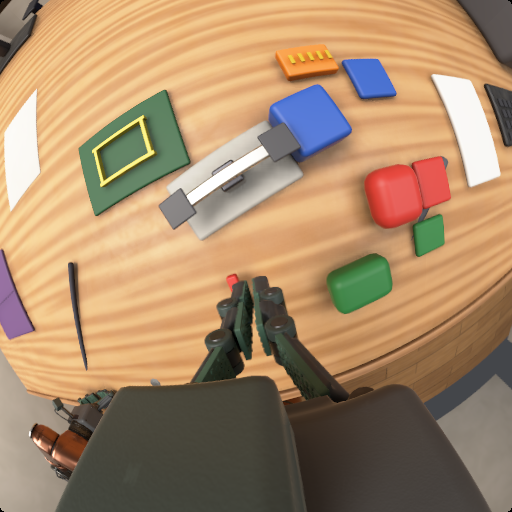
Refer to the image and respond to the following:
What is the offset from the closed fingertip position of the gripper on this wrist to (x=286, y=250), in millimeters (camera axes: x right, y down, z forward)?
(43, -43, 117)

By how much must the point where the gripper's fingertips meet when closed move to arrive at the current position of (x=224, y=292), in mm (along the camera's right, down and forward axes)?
(-42, 16, 134)

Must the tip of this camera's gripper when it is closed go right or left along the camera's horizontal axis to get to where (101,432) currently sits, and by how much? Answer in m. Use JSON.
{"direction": "left", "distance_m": 0.022}

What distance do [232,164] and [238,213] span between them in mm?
69

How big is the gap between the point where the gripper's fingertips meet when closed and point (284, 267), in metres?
0.131

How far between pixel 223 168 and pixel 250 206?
65mm

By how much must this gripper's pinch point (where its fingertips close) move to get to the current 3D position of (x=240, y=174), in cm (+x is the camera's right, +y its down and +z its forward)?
(-1.4, -12.1, 4.7)

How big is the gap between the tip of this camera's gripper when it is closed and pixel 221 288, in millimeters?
141

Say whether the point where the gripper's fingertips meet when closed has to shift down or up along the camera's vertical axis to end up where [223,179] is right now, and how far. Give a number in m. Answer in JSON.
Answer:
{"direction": "up", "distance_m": 0.115}

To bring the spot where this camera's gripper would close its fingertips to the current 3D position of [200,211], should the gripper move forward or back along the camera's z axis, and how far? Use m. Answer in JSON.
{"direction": "forward", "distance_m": 0.097}

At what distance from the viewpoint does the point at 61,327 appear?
0.340 metres

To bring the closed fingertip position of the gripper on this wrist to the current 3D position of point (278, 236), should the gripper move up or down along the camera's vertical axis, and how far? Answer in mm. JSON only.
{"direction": "up", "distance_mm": 61}

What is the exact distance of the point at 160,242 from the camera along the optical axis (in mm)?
287

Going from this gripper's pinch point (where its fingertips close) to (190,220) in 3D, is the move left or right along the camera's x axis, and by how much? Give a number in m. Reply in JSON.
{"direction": "left", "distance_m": 0.082}

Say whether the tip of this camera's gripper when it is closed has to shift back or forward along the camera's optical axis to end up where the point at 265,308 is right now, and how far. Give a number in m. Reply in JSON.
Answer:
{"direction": "back", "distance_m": 0.041}

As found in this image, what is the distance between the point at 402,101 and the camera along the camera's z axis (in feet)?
0.731

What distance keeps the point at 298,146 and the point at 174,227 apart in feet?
0.517

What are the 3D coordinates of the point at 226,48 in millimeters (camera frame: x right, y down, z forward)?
(-44, -306, 213)

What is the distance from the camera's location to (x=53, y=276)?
309 millimetres

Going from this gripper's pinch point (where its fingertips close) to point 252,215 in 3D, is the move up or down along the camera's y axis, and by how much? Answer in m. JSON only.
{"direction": "up", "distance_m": 0.088}
